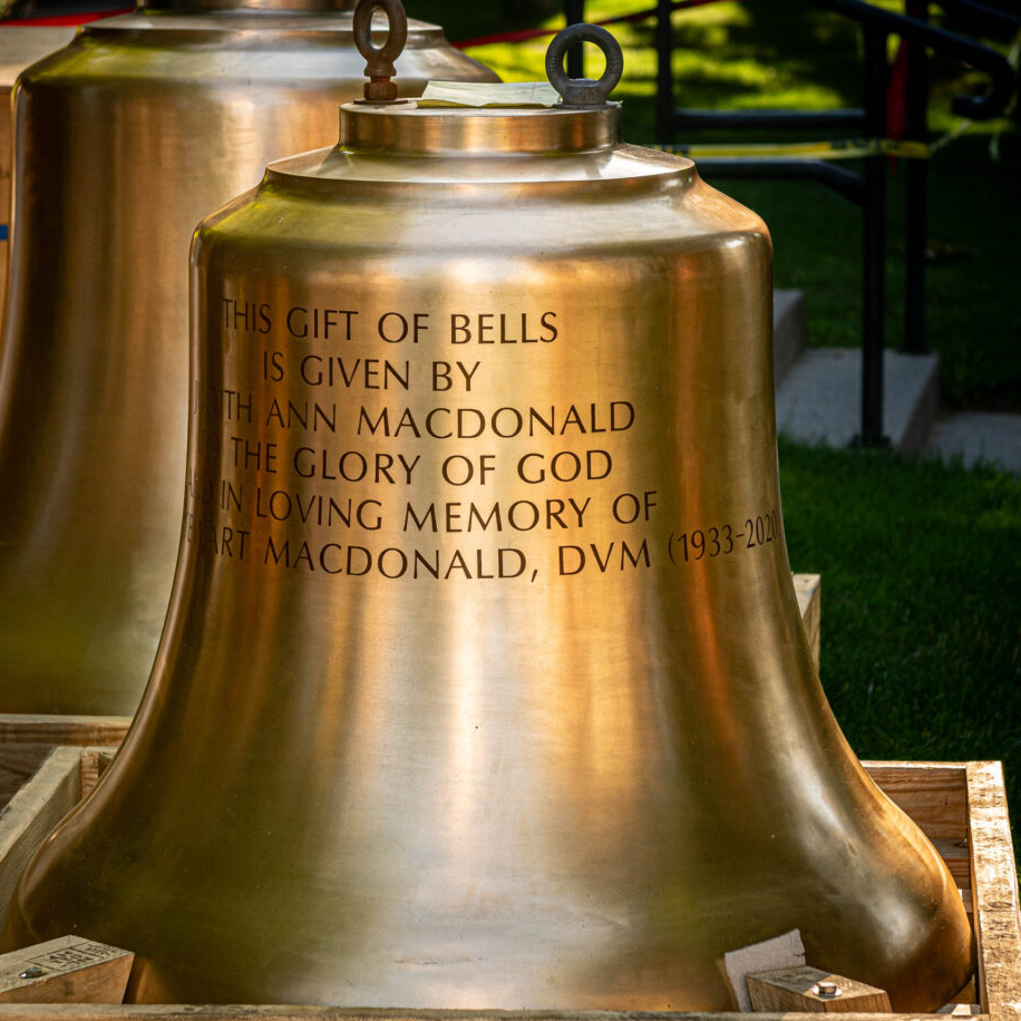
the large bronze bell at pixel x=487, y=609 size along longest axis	90 cm.
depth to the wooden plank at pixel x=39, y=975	262 cm.
